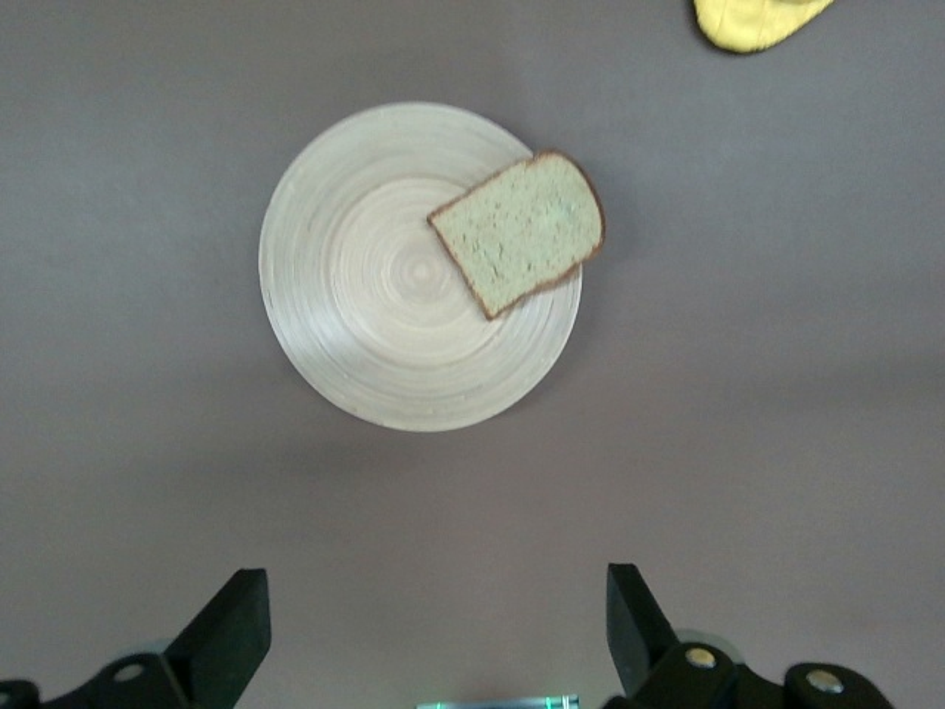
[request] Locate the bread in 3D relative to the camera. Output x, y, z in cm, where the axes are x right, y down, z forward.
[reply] (3.9, -11.4, 50.9)
